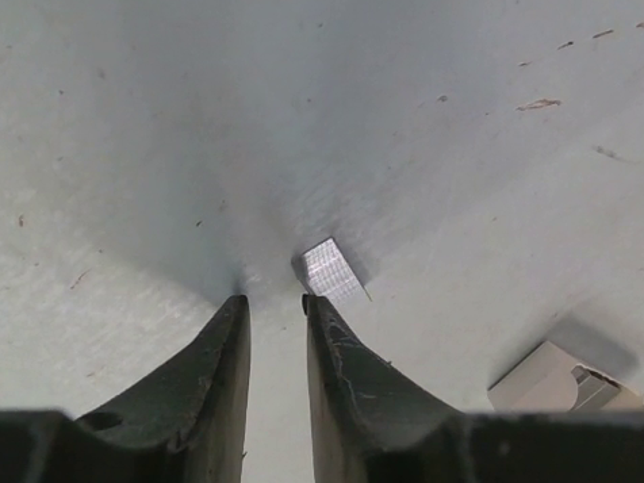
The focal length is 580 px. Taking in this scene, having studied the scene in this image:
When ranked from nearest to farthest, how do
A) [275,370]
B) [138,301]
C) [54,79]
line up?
1. [54,79]
2. [138,301]
3. [275,370]

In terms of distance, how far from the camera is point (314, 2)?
0.111 meters

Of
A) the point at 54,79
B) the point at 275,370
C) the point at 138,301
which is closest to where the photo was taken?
the point at 54,79

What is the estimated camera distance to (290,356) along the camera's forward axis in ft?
0.551

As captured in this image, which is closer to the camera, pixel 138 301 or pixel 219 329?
pixel 219 329

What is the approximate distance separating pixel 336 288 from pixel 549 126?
6.8cm

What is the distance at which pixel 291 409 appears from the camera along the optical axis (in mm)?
183

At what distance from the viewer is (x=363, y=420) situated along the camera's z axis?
72 mm

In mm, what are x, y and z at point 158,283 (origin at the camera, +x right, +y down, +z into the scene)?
(-39, 10, 138)

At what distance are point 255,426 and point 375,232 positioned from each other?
77 millimetres

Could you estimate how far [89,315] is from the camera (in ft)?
0.449

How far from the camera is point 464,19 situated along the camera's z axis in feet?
0.404

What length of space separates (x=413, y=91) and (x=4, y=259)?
0.096 meters

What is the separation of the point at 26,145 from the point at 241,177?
0.044m

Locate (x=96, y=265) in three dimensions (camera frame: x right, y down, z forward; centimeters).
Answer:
(-5.1, 0.6, 12.9)

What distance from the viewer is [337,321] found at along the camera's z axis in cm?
12.3

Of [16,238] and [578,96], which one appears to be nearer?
[16,238]

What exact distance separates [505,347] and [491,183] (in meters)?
0.071

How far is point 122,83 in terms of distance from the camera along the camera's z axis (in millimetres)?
107

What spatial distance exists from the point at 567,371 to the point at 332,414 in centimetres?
13.7

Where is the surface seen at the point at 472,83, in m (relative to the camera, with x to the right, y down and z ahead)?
(0.034, -0.036, 0.133)

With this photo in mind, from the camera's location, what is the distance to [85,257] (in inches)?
5.00

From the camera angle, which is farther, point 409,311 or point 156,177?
point 409,311
